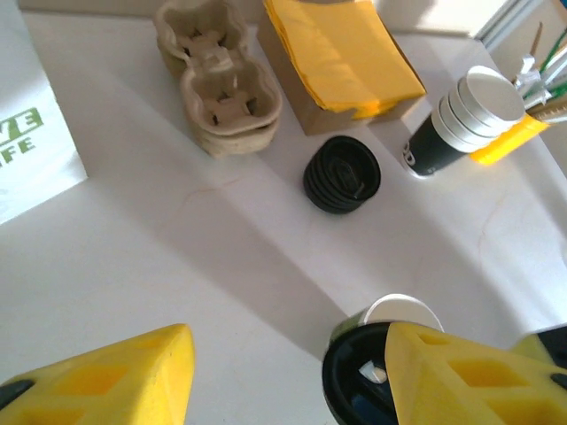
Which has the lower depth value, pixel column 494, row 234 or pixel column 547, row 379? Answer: pixel column 547, row 379
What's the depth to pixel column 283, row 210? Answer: 450 mm
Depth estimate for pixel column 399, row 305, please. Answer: 325 mm
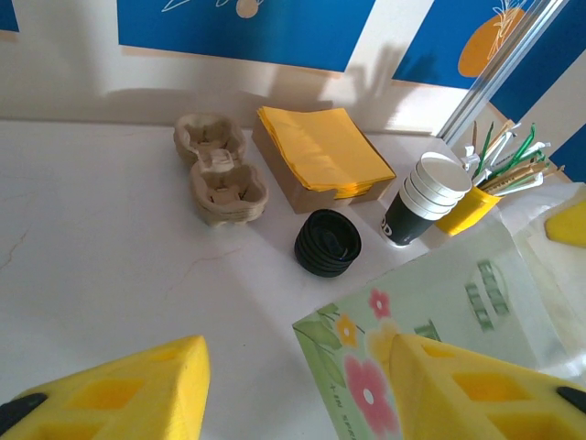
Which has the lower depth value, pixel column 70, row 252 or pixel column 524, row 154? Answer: pixel column 70, row 252
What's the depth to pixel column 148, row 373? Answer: 71 mm
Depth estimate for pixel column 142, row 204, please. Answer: 528 mm
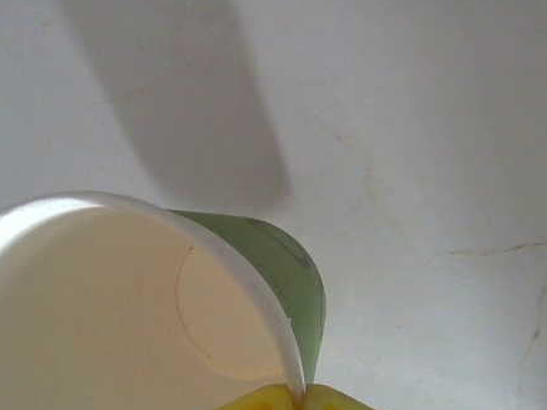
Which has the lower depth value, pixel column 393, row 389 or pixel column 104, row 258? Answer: pixel column 104, row 258
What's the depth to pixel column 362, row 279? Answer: 199 mm
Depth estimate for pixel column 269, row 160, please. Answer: 207 mm
